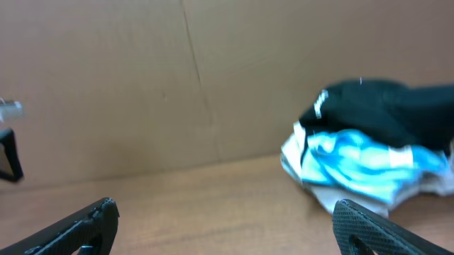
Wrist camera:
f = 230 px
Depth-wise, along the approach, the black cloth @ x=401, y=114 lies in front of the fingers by 22 centimeters.
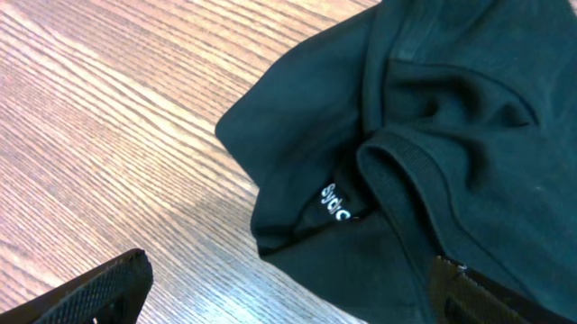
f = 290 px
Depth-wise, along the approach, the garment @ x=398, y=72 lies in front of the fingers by 12 centimeters.
